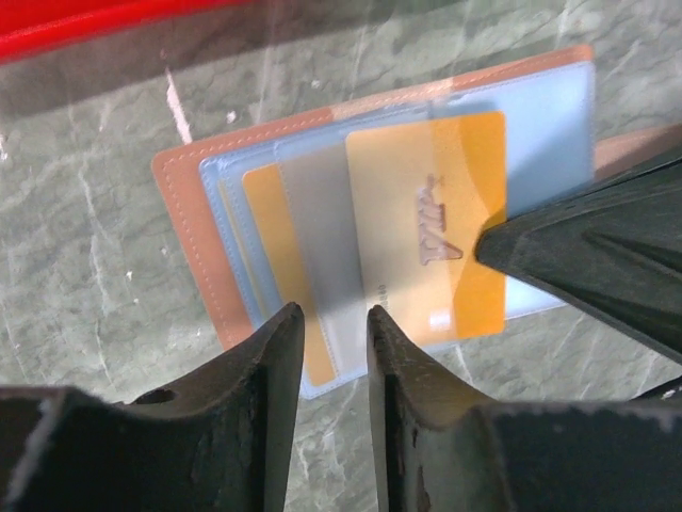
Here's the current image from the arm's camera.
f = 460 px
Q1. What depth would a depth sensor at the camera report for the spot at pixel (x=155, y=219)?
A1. 14.8 cm

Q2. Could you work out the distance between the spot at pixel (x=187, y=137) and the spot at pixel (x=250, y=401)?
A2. 9.4 cm

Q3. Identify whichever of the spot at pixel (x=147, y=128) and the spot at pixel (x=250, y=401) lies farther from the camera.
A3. the spot at pixel (x=147, y=128)

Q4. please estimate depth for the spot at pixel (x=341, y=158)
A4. 15.1 cm

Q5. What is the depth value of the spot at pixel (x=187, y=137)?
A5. 14.3 cm

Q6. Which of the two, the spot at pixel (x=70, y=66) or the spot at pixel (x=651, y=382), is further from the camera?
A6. the spot at pixel (x=651, y=382)

